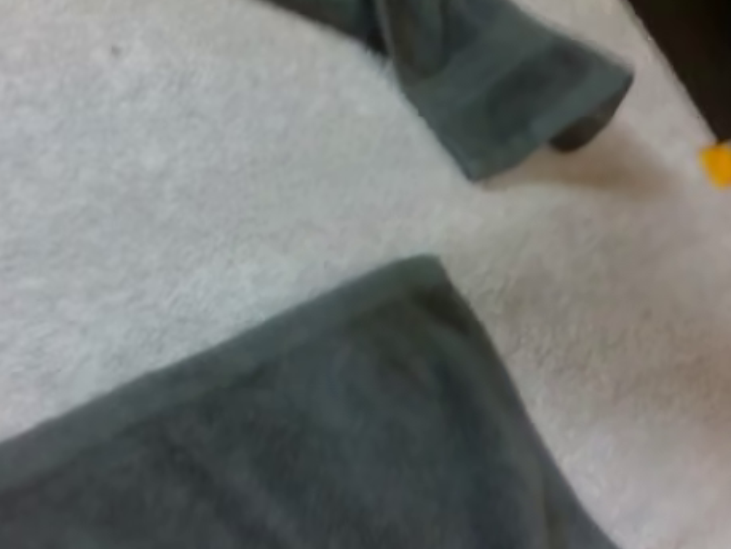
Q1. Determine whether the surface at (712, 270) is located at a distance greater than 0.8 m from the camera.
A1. No

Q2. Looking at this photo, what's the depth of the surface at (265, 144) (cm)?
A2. Estimated at 39.0 cm.

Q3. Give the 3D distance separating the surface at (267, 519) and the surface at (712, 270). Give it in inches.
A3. Around 12.2 in.

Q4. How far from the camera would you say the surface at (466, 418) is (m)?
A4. Approximately 0.379 m.

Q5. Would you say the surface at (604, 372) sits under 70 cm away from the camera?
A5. Yes

